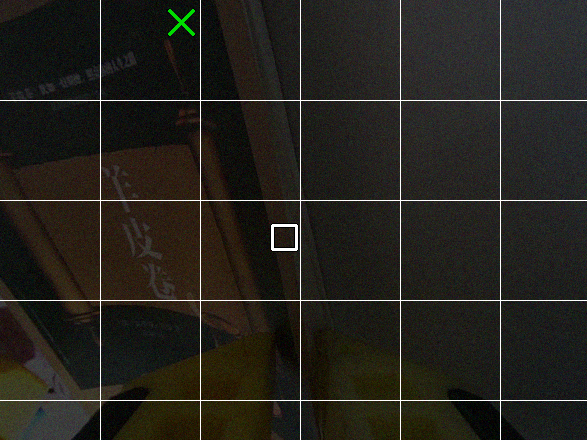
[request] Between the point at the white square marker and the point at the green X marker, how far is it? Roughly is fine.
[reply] The distance separating the point at the green X marker and the point at the white square marker is roughly 5 cm.
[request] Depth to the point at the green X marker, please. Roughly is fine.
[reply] The point at the green X marker sits 7 cm from the camera.
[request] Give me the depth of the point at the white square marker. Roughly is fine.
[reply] From where the picture was taken, the point at the white square marker is about 9 cm away.
